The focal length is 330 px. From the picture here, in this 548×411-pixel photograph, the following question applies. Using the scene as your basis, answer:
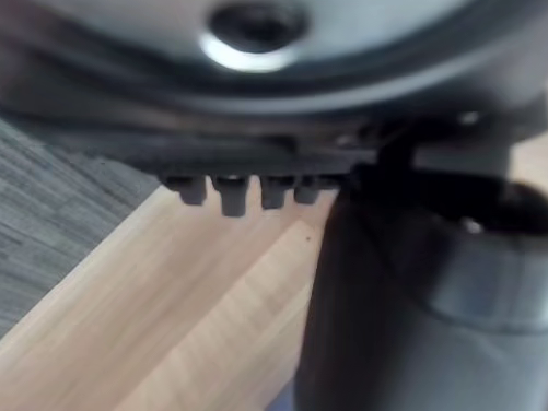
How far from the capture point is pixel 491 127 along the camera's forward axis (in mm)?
57

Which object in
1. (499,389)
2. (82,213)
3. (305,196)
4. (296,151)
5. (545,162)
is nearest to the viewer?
(499,389)

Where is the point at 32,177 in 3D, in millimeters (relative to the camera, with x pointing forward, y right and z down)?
(560, -428, -49)

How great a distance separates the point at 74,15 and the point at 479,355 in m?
0.074

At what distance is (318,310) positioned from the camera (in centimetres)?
6.1

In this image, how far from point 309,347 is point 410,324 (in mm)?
25

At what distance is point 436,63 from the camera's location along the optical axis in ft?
0.171

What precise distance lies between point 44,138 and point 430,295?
74mm

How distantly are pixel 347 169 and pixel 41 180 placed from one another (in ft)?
2.169

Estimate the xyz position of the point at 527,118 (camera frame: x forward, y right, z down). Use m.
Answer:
(0.064, 0.048, -0.016)

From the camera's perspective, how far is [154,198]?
65.8cm

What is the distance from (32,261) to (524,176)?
80.9cm

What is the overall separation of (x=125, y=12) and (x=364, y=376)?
0.066 meters

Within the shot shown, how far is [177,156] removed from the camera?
0.073m

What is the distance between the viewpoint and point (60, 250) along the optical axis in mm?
655

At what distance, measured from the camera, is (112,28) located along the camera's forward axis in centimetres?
4.7

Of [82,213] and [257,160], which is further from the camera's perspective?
[82,213]

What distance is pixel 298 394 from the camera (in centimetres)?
7.0

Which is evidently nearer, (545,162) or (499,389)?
(499,389)

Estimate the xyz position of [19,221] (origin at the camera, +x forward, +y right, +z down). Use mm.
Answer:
(583, -473, 30)

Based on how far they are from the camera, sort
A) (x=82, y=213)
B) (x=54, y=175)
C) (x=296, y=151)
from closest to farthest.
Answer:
1. (x=296, y=151)
2. (x=54, y=175)
3. (x=82, y=213)

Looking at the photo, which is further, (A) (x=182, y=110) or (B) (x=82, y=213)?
(B) (x=82, y=213)

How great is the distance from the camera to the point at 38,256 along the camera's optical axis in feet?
2.089
